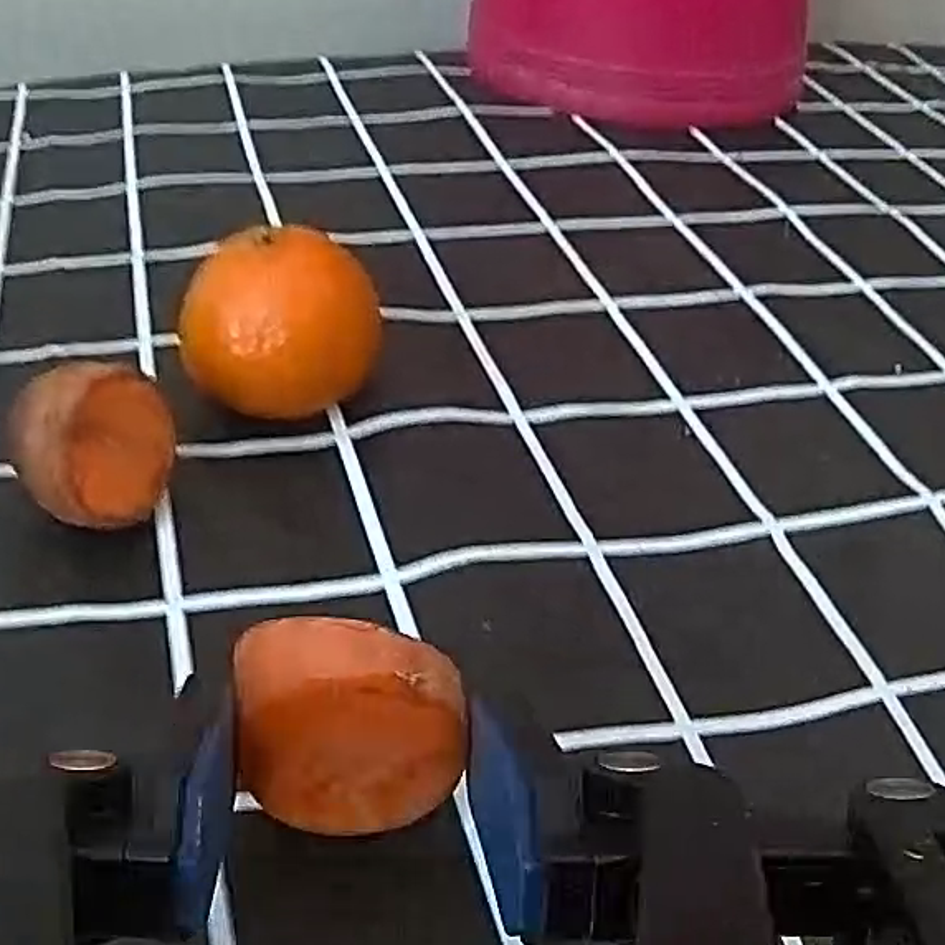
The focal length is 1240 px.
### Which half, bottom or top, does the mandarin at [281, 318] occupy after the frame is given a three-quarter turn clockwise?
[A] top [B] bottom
B

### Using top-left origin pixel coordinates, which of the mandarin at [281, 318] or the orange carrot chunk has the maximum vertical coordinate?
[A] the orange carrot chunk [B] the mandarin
A

